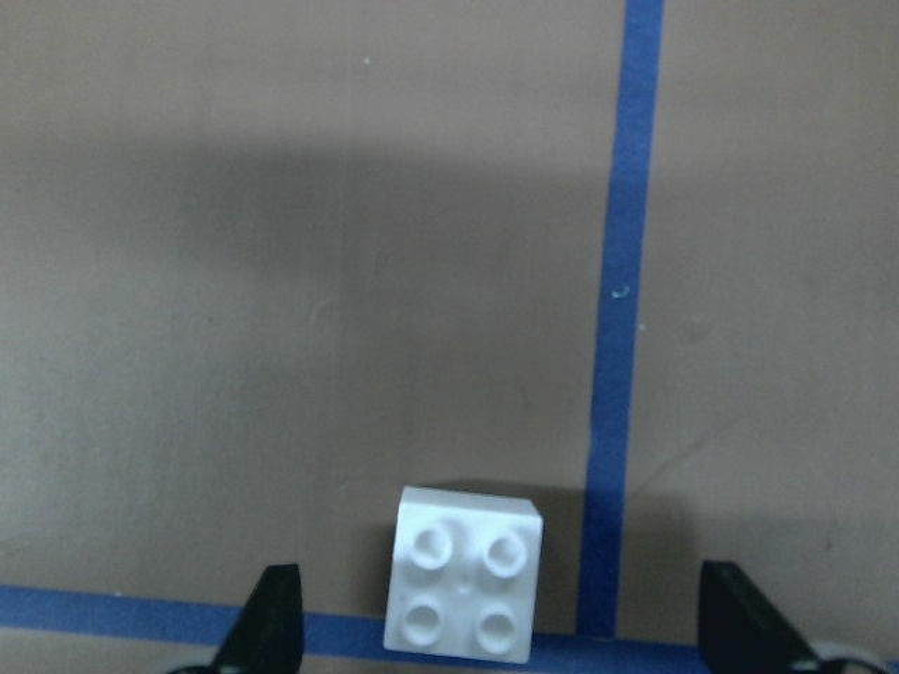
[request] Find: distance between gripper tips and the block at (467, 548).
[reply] approx. 0.7 in
